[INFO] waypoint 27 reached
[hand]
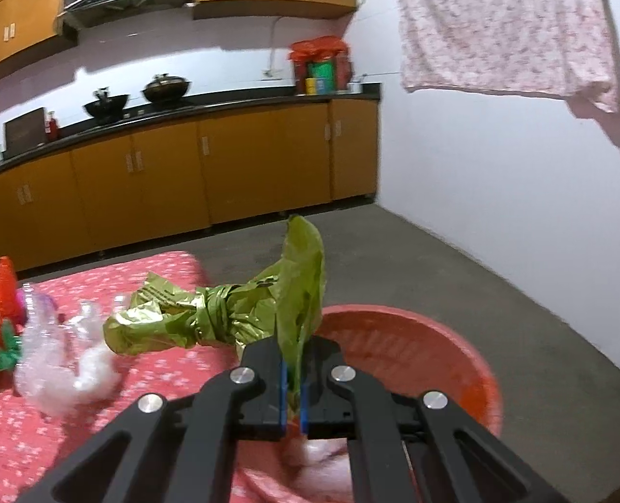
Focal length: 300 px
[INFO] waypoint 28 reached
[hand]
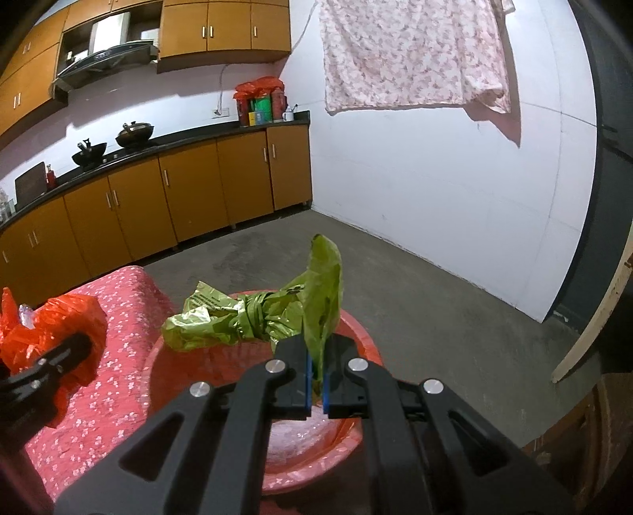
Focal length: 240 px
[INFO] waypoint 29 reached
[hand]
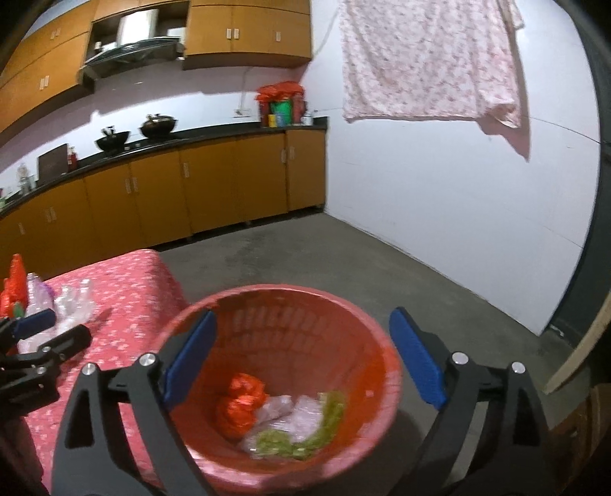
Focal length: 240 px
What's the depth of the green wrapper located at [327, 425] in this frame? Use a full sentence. From the viewpoint of this photo, the green wrapper located at [327, 425] is 0.9 ft away.
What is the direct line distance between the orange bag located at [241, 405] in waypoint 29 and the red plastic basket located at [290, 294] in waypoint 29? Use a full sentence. The real-world distance between the orange bag located at [241, 405] in waypoint 29 and the red plastic basket located at [290, 294] in waypoint 29 is approximately 0.6 ft.
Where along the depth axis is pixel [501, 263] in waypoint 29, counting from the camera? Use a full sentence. From the lens, pixel [501, 263] in waypoint 29 is about 2.7 ft away.
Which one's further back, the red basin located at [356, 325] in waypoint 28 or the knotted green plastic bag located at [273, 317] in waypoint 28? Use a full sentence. From the camera's viewpoint, the farther of the red basin located at [356, 325] in waypoint 28 and the knotted green plastic bag located at [273, 317] in waypoint 28 is the red basin.
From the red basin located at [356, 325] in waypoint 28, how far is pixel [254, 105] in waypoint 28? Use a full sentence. A string stretched from the red basin located at [356, 325] in waypoint 28 to pixel [254, 105] in waypoint 28 would measure 6.9 ft.
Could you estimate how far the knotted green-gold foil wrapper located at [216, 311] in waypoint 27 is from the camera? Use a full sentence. The distance between the lens and the knotted green-gold foil wrapper located at [216, 311] in waypoint 27 is 0.5 ft.
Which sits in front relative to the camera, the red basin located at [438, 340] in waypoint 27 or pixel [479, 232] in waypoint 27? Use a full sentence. Of the red basin located at [438, 340] in waypoint 27 and pixel [479, 232] in waypoint 27, the camera is closer to the red basin located at [438, 340] in waypoint 27.
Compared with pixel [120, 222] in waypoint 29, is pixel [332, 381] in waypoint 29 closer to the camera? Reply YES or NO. YES
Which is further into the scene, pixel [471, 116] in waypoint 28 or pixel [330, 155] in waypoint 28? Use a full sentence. Between pixel [471, 116] in waypoint 28 and pixel [330, 155] in waypoint 28, the greater distance from the camera belongs to pixel [330, 155] in waypoint 28.
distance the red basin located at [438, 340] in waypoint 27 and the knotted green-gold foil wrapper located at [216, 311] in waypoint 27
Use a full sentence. The vector from the red basin located at [438, 340] in waypoint 27 to the knotted green-gold foil wrapper located at [216, 311] in waypoint 27 has a length of 1.0 ft.
